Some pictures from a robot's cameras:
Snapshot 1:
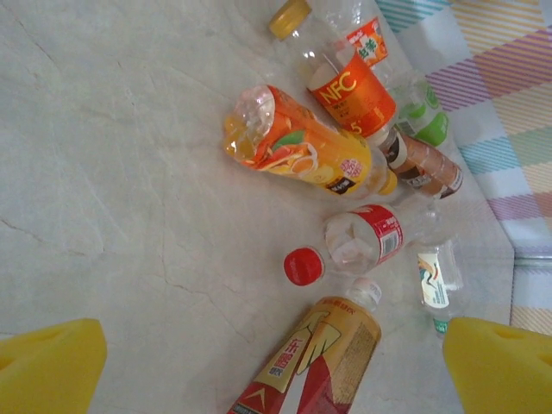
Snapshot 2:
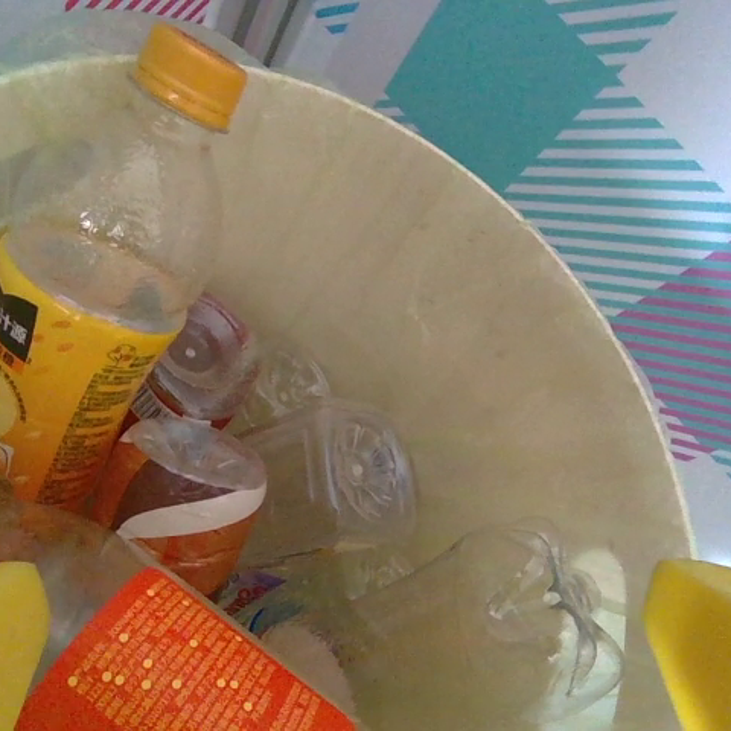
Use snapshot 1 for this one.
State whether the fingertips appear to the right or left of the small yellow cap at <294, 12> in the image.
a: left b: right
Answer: a: left
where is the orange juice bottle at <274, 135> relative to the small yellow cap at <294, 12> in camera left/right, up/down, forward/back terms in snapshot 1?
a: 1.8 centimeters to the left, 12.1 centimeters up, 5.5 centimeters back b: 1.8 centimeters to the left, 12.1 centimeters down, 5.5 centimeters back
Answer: b: 1.8 centimeters to the left, 12.1 centimeters down, 5.5 centimeters back
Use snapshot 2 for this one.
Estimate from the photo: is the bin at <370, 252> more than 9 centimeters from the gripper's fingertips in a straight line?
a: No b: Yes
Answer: b: Yes
